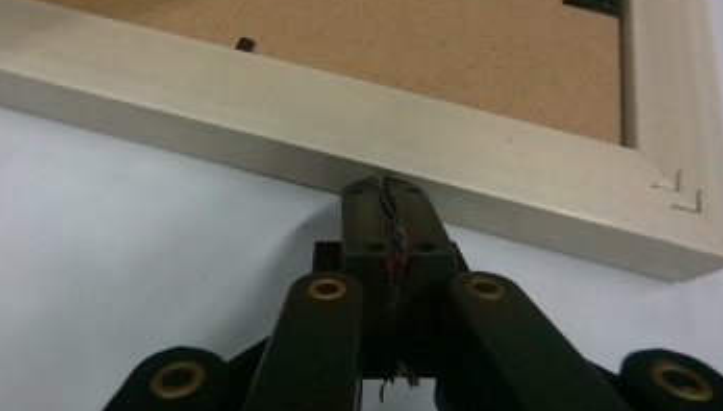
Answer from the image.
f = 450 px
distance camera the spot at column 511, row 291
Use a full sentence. The spot at column 511, row 291 appears at a camera distance of 7.3 cm.
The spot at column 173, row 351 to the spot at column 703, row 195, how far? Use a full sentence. The distance from the spot at column 173, row 351 to the spot at column 703, row 195 is 14.8 cm.
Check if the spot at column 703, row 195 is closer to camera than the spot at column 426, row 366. nope
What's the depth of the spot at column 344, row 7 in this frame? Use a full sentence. From where the picture was taken, the spot at column 344, row 7 is about 18.7 cm away.
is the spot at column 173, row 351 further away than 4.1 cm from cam yep
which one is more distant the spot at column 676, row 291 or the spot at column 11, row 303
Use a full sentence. Given the spot at column 676, row 291 and the spot at column 11, row 303, the farther one from the lens is the spot at column 676, row 291.
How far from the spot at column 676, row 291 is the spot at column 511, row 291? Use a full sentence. The distance separating the spot at column 511, row 291 and the spot at column 676, row 291 is roughly 11.4 cm.
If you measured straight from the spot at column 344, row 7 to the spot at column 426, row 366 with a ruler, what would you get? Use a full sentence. Measured in 3D, the distance from the spot at column 344, row 7 to the spot at column 426, row 366 is 15.4 cm.
